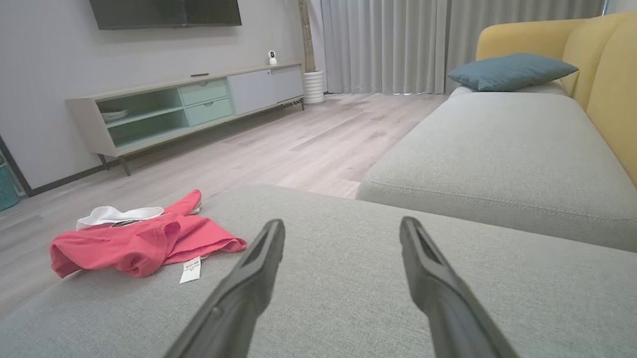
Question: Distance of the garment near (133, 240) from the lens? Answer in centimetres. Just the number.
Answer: 39.6

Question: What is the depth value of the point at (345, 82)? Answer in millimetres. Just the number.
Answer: 4139

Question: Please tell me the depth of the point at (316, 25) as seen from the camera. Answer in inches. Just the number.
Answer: 152.6

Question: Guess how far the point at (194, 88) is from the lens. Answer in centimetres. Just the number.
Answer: 225.8

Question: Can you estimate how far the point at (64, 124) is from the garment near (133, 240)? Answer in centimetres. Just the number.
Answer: 208.0

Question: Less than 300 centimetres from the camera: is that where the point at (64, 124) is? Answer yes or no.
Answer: yes

